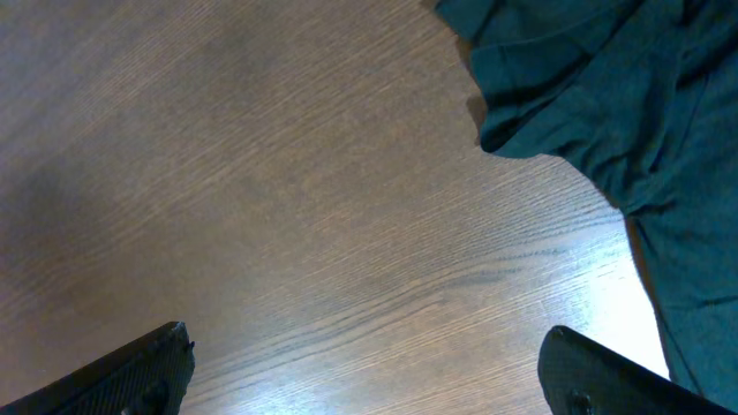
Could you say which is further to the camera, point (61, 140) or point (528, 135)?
point (61, 140)

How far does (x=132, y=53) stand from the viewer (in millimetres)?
310

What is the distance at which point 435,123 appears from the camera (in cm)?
27.5

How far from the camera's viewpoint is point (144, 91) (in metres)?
0.315

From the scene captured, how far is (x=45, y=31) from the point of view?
1.055 feet

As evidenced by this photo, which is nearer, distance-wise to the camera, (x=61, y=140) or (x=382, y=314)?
(x=382, y=314)

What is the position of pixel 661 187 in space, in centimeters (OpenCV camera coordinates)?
(19.8, -1.3, 24.9)

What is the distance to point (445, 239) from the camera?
11.42 inches

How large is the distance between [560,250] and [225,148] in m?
0.276

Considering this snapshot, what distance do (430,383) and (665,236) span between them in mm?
208

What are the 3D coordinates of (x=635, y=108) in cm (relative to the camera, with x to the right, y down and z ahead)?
(17.4, -6.3, 23.9)

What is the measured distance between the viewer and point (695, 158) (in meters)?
0.244

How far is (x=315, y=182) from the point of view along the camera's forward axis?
301 millimetres

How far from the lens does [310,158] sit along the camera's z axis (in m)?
0.298

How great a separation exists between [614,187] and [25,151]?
1.645 feet

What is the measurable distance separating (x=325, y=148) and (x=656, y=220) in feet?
0.788

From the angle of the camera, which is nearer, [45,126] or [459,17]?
[459,17]

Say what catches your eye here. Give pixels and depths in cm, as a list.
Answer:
- dark garment [600,104]: 24.3 cm
